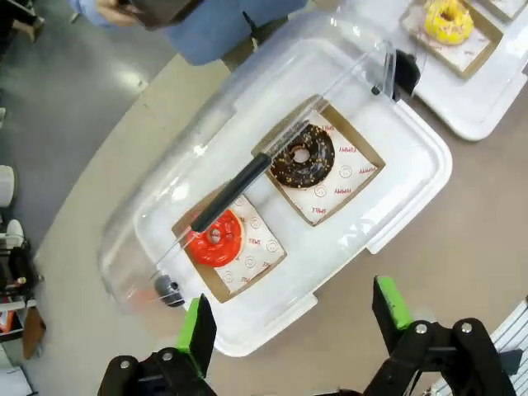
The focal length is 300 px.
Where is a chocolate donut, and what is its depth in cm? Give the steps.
Position in the image: (292, 173)
Edges: (283, 184), (329, 138)
Apparent size = sqrt((329 - 283)^2 + (184 - 138)^2) = 65 px
Actual size ≈ 8.9 cm
Depth = focal length * actual size / apparent size = 300 * 8.9 / 65 = 41.1 cm
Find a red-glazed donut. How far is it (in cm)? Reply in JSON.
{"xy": [213, 253], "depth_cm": 43.4}
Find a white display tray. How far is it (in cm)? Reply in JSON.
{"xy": [417, 157], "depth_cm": 37.5}
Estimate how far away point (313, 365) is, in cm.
41.6
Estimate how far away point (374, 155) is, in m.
0.380
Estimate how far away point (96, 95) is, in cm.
177.8
